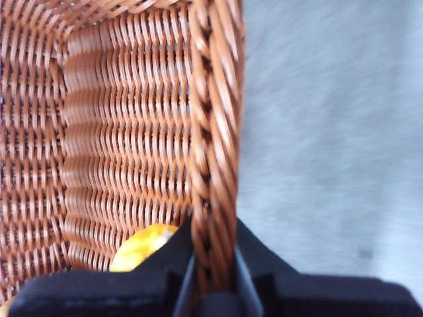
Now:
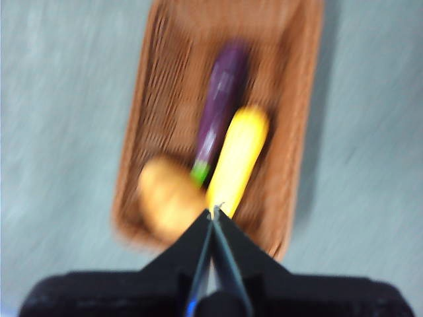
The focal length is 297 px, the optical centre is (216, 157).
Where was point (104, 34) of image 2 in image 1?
out of view
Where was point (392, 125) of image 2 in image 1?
out of view
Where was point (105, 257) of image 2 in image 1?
hidden
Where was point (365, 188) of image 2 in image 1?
out of view
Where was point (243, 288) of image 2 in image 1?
on the gripper
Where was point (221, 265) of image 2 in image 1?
on the gripper
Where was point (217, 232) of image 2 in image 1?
on the gripper
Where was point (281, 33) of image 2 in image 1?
out of view
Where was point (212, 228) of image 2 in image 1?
on the gripper
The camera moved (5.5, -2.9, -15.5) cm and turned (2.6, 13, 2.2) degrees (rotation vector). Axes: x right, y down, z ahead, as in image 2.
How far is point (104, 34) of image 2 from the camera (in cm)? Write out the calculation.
Match in image 1: out of view, so can't triangulate
Depth by eye ~ 43.5 cm
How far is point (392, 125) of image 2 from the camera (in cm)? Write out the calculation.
Match in image 1: out of view, so can't triangulate
Depth by eye ~ 32.5 cm
